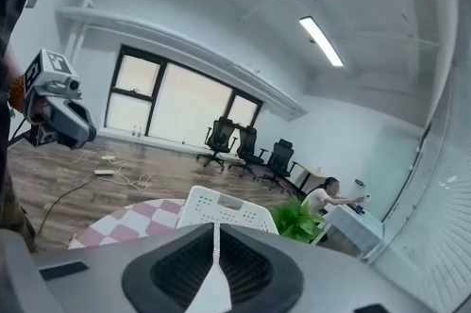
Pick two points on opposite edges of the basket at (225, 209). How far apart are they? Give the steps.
Real span ≈ 27.0 cm
Edges: (183, 206), (269, 212)
Span in pixels = √((269 − 183)² + (212 − 206)²) = 86 px
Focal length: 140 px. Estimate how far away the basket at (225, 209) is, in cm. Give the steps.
Depth = focal length × real span ÷ span in pixels = 140 × 27.0 ÷ 86 = 44.0 cm
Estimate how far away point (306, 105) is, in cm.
353.9
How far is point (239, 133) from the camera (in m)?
3.531
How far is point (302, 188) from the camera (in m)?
3.155
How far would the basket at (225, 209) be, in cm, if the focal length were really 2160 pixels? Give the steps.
Depth = focal length × real span ÷ span in pixels = 2160 × 27.0 ÷ 86 = 678.1 cm
